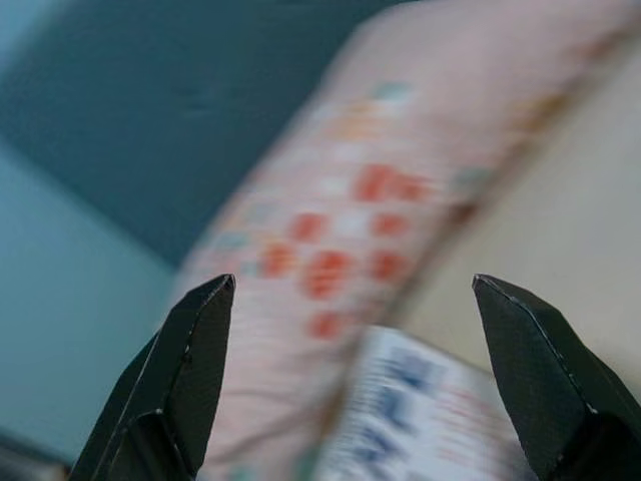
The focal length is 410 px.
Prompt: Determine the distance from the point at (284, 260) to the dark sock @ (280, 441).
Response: Not found

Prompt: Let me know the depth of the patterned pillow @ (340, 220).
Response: 32.1 centimetres

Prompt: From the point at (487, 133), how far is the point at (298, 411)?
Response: 26.9 centimetres

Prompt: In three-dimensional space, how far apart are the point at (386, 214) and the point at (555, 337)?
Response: 25.5 centimetres

